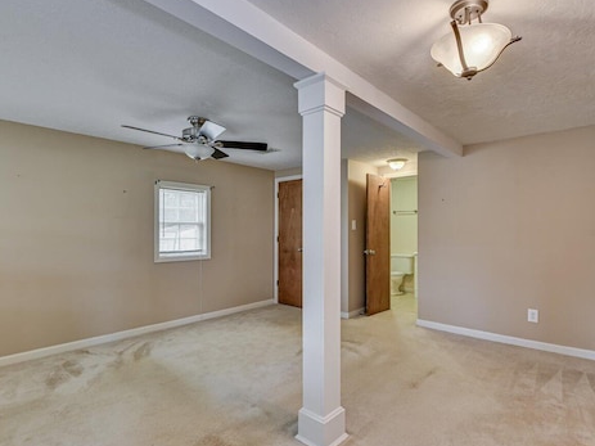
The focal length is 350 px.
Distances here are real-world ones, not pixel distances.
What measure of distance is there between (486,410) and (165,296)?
3.64 meters

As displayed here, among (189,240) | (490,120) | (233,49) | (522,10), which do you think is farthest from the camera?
(189,240)

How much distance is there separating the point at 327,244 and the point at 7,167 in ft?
10.6

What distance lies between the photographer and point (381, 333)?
13.1ft

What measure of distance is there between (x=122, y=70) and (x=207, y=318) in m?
3.39

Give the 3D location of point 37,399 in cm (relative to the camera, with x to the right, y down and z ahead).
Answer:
(-190, 130, 257)

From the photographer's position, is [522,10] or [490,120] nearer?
[522,10]

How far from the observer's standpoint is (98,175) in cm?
389

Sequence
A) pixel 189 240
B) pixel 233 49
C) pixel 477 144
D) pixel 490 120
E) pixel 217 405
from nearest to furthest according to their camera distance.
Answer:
1. pixel 233 49
2. pixel 217 405
3. pixel 490 120
4. pixel 477 144
5. pixel 189 240

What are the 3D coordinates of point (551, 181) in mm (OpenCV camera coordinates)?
(2578, -411, 3442)

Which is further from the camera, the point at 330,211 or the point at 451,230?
the point at 451,230

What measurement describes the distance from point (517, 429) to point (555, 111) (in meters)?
2.48

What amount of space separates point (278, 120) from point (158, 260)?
7.77ft

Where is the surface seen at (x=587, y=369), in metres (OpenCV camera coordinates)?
(2.56, 1.29, 2.93)

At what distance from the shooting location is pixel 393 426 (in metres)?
2.12

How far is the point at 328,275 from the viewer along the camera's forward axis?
1.98m

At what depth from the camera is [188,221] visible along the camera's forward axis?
475 cm

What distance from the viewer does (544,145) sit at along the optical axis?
11.4ft

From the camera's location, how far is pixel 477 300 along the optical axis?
387 centimetres

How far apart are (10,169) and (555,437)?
15.7 feet

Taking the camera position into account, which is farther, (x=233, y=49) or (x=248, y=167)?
(x=248, y=167)

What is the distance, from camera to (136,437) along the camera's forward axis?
207cm

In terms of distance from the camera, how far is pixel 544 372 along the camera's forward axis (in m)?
2.89
